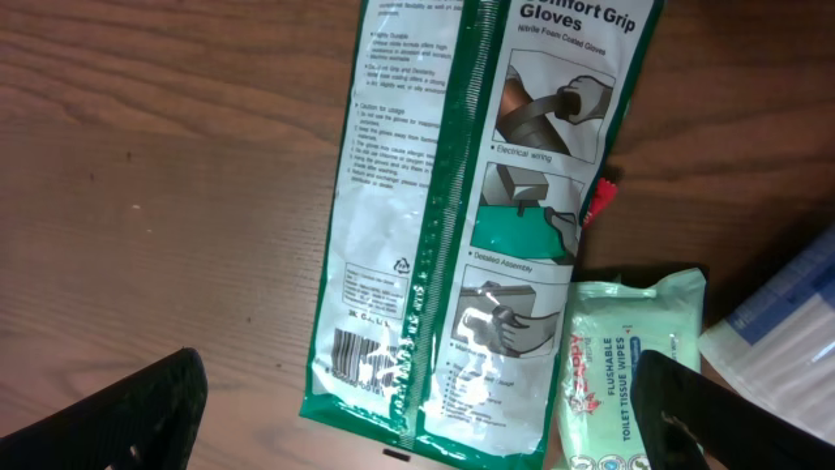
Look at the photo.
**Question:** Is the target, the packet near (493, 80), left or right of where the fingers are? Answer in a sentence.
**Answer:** To line up with the packet near (493, 80), the gripper must shift right.

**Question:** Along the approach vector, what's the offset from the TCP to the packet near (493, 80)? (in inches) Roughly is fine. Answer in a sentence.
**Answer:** To be level with the packet near (493, 80), the gripper must still advance 5 inches.

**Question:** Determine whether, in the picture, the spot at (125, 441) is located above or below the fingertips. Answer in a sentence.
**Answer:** The spot at (125, 441) appears below the fingertips in the picture.

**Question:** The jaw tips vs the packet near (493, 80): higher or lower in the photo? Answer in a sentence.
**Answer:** In the photo, the jaw tips appear lower than the packet near (493, 80).

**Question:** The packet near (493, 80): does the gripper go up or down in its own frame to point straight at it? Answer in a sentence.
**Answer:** For pointing at the packet near (493, 80), the required vertical shift in the gripper frame is up.

